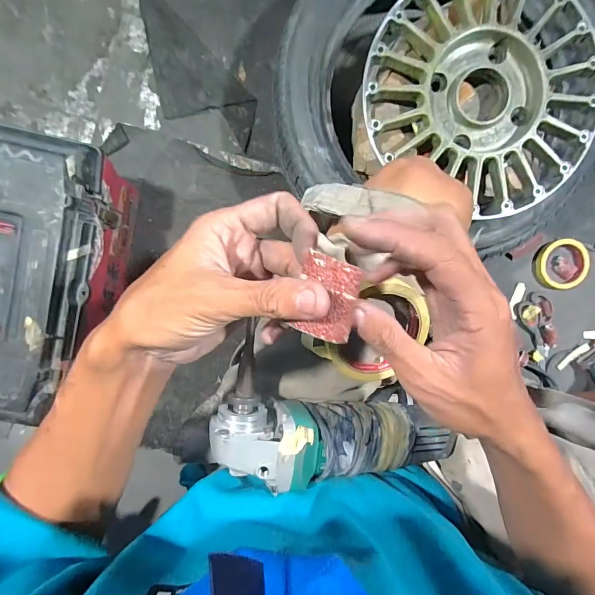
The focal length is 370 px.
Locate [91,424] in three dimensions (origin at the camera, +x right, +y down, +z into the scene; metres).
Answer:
(-0.135, 0.085, 0.244)

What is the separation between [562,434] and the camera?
0.365m

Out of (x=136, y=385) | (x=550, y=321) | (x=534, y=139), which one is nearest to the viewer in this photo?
(x=136, y=385)

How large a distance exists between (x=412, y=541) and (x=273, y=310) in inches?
9.13

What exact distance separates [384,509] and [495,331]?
21.1 cm

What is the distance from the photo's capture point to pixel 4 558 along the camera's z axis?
0.759 feet

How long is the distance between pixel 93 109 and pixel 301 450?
2.449ft

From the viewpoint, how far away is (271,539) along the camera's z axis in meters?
0.263

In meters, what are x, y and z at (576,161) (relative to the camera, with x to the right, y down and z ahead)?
(0.377, -0.179, 0.499)

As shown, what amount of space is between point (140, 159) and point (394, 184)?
56.9 cm

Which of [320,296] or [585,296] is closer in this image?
[320,296]

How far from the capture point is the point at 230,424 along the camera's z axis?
1.016 feet

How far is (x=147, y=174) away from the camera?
0.723 metres

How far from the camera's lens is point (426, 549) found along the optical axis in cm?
26.5

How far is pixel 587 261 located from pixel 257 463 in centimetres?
74.9

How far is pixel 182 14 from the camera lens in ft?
2.387

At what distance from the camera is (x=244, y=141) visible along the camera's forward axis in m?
0.733

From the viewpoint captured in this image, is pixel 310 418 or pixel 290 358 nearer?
pixel 310 418

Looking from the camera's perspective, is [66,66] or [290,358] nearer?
[290,358]

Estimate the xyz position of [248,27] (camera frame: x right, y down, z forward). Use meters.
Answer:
(-0.085, -0.487, 0.728)

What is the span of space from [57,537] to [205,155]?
2.112 feet

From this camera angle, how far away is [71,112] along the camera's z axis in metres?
0.736

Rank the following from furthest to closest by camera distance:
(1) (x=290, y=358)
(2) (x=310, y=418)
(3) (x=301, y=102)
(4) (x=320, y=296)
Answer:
(3) (x=301, y=102) > (1) (x=290, y=358) > (2) (x=310, y=418) > (4) (x=320, y=296)
